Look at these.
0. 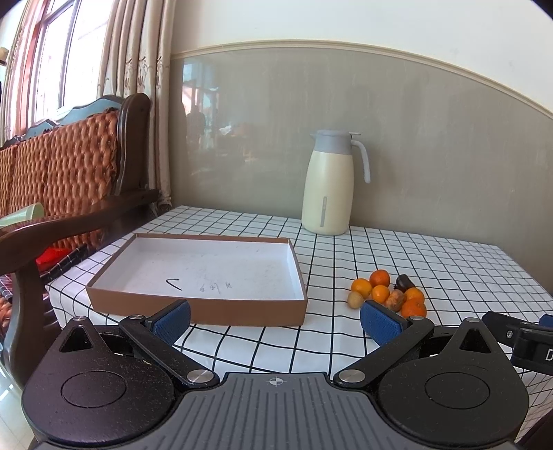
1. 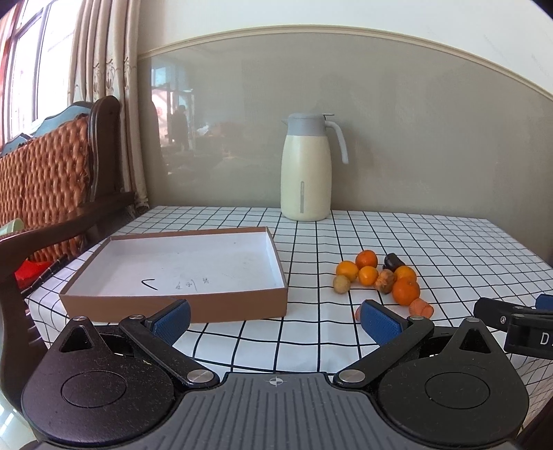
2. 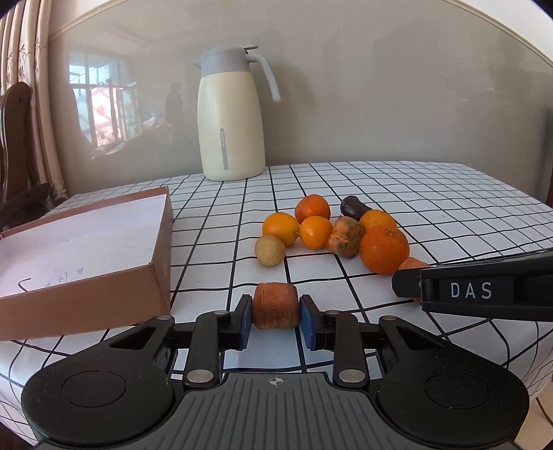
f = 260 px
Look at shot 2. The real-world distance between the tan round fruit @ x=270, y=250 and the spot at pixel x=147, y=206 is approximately 8 inches.
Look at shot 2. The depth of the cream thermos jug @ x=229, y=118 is 17 inches.
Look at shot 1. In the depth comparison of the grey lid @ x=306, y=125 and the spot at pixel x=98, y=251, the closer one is the spot at pixel x=98, y=251.
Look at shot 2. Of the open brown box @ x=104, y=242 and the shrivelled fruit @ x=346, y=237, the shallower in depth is the shrivelled fruit.
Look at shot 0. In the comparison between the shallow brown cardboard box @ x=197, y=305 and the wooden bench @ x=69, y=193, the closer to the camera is the shallow brown cardboard box.
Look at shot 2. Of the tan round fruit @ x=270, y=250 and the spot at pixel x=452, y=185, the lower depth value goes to the tan round fruit @ x=270, y=250.
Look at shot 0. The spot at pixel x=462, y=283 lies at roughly 18 inches from the camera.
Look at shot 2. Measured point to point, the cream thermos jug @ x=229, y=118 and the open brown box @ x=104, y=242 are 12 inches apart.
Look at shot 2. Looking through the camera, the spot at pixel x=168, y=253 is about 9 inches away.
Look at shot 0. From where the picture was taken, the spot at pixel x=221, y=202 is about 34 inches away.
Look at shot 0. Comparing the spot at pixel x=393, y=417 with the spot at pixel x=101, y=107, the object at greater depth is the spot at pixel x=101, y=107.
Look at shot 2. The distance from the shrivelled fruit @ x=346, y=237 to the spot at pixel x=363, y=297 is 2 inches.
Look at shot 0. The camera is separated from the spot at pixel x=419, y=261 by 22 inches.
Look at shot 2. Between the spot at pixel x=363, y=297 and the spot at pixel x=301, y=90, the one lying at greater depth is the spot at pixel x=301, y=90.
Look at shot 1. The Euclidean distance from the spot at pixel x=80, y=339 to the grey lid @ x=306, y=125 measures 24 inches.
